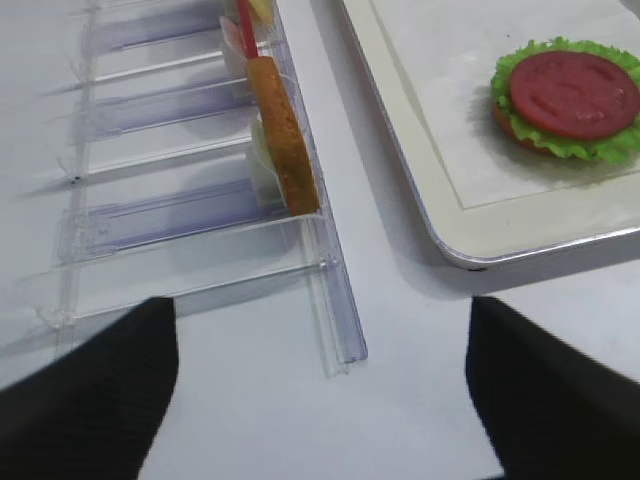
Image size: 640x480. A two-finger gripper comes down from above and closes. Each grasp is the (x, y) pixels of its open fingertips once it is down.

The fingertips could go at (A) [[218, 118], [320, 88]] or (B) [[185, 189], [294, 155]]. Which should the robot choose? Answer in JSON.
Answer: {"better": "A", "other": "finger_hits_object"}

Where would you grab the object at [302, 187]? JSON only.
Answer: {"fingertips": [[223, 149], [353, 160]]}

